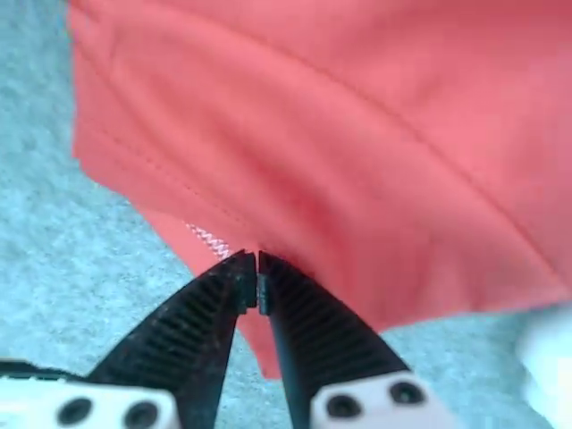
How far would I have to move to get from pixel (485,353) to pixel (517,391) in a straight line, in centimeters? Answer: 2.7
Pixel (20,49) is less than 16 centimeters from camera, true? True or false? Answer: True.
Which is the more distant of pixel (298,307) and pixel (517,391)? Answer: pixel (517,391)
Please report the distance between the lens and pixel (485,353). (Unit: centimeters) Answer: 14.7
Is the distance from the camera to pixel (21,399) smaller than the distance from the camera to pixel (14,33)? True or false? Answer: False.
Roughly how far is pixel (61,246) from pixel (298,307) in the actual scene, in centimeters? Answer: 9.1
